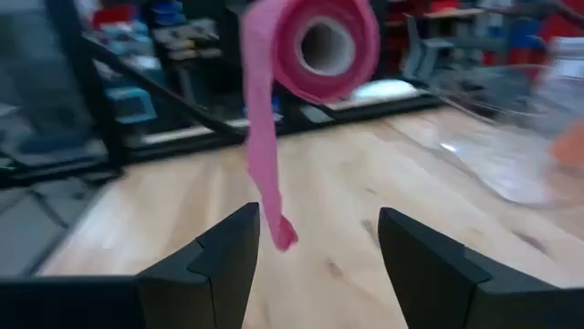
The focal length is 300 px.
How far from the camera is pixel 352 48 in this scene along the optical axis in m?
0.110

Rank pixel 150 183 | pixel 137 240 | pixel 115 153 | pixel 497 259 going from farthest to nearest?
pixel 115 153 > pixel 150 183 > pixel 137 240 > pixel 497 259

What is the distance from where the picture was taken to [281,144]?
582 millimetres

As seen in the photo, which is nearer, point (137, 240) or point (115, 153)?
point (137, 240)

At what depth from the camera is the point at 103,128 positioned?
54.1cm

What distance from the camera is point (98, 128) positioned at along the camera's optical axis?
539mm

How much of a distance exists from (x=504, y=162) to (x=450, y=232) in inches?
7.50

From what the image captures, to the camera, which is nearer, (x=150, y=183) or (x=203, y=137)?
(x=150, y=183)

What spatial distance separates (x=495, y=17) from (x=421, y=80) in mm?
842

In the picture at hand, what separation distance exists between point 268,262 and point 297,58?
23.5 centimetres

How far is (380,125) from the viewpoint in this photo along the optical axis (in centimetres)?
60.8

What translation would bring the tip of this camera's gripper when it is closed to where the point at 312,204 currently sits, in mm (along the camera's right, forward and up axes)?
(14, 274, -31)

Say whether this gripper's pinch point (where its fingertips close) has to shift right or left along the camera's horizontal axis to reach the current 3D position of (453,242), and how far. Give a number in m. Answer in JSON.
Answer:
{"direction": "right", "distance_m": 0.031}

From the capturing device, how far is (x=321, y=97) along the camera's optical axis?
11.6cm

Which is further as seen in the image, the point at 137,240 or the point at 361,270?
the point at 137,240

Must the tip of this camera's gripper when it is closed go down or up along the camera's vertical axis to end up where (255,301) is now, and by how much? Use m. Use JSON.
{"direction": "down", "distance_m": 0.100}

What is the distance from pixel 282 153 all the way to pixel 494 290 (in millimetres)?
495

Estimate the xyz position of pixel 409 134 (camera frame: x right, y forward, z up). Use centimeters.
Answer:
(21.5, 54.9, 5.7)

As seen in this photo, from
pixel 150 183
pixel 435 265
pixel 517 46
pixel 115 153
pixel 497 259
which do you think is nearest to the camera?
pixel 435 265

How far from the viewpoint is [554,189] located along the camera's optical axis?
344 mm

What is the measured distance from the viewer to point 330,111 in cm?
64.4

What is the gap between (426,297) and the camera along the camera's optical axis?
0.075 metres

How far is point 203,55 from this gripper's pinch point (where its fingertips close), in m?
0.209

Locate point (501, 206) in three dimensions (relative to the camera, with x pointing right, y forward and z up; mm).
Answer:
(233, 329, -45)

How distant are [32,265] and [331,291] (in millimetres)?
345

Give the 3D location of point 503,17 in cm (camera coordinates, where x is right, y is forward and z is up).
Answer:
(195.0, 272.7, 137.5)

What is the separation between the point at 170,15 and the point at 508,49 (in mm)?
3393
